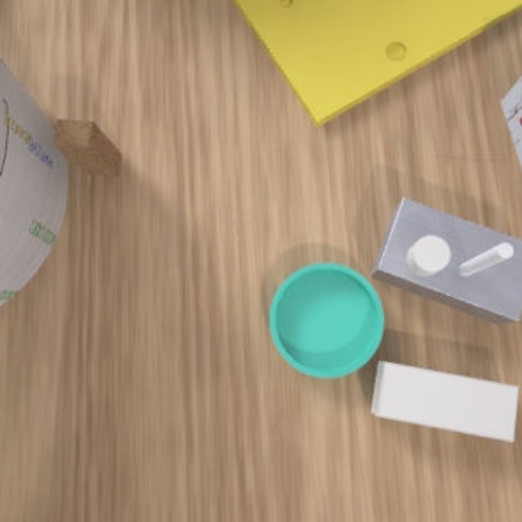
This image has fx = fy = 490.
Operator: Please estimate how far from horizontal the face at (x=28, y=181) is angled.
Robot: 86°
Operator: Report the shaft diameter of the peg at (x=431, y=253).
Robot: 21mm
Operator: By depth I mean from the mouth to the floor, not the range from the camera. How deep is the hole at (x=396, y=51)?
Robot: 4mm
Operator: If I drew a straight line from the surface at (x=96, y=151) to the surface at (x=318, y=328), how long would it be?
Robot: 175mm
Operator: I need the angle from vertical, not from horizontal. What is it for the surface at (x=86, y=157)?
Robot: 0°
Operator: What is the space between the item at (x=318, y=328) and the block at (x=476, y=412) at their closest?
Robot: 7mm
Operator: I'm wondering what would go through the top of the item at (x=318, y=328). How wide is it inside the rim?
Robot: 64mm
